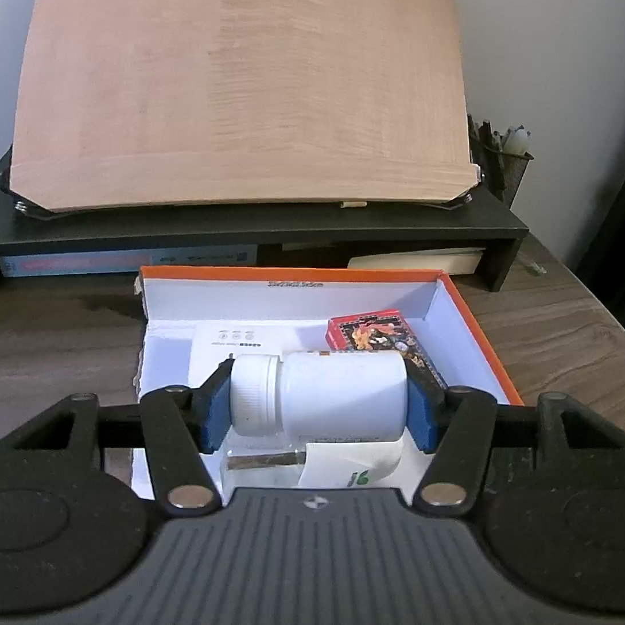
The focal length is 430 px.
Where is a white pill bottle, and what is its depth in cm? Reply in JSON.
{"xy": [313, 395], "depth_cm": 12.2}
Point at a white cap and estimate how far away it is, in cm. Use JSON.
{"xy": [255, 372], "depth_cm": 12.5}
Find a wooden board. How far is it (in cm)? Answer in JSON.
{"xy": [204, 58], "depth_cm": 29.1}
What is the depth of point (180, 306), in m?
0.29
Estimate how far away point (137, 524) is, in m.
0.05
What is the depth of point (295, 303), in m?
0.31
